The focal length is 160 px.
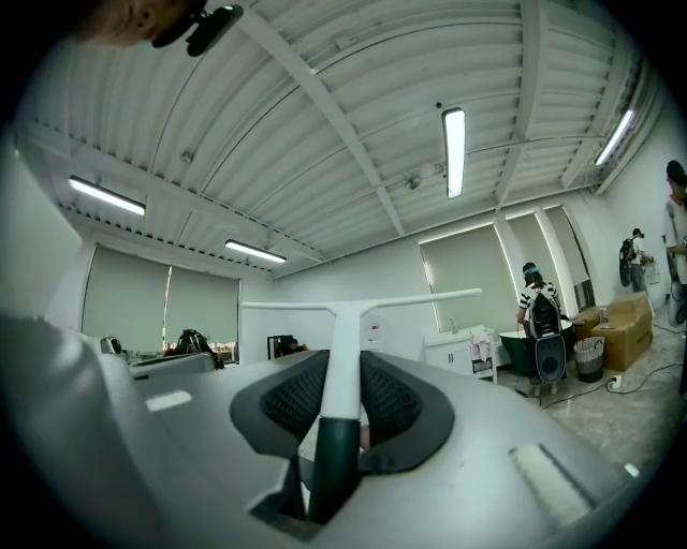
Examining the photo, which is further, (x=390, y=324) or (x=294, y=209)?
(x=390, y=324)

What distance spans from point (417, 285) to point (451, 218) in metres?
1.320

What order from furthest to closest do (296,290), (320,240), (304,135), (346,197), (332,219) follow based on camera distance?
1. (296,290)
2. (320,240)
3. (332,219)
4. (346,197)
5. (304,135)

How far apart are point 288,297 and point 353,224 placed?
8.542 feet

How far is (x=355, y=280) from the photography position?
3.268 m

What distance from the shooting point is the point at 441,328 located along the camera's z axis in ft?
7.724

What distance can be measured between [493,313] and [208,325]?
541.4cm

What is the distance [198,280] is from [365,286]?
3.643m

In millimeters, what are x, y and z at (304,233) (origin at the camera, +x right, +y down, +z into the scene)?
(-754, -657, 2731)

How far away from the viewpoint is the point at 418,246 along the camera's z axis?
2.837 m

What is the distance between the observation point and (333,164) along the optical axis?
1518mm

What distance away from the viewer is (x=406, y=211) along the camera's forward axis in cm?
243.0

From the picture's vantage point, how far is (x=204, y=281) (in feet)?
9.444

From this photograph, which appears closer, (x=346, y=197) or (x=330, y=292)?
(x=346, y=197)

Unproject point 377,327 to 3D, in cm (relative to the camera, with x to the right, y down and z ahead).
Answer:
(51.4, 97.7, 261.8)

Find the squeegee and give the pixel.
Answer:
(360, 306)

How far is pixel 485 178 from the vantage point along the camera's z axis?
1687mm

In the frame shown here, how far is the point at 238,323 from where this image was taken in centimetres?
328.6
